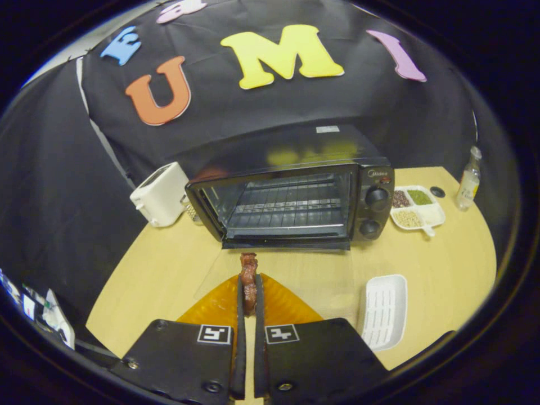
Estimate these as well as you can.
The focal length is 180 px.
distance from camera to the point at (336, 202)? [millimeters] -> 393 mm
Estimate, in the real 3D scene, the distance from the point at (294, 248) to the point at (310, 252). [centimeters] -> 3.7 cm
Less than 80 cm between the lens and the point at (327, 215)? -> yes
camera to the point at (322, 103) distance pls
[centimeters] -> 49.0 cm
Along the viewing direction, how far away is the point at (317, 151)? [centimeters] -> 28.1 cm
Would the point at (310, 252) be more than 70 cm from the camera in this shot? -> no
